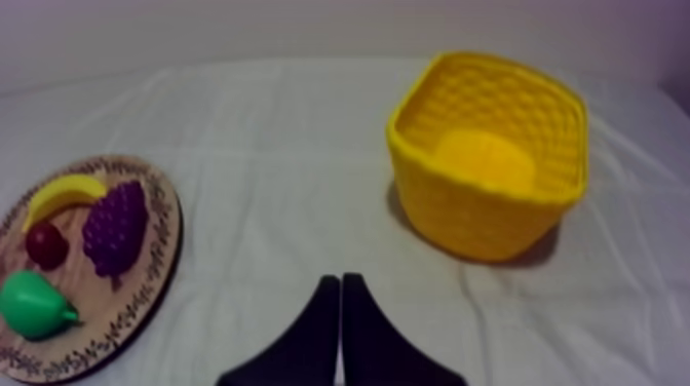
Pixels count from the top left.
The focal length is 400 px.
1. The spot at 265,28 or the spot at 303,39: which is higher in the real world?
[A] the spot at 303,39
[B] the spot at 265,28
[B] the spot at 265,28
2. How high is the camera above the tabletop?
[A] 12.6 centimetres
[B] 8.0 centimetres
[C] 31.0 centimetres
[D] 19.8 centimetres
[C] 31.0 centimetres
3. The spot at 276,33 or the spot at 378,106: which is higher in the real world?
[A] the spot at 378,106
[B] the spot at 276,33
[B] the spot at 276,33
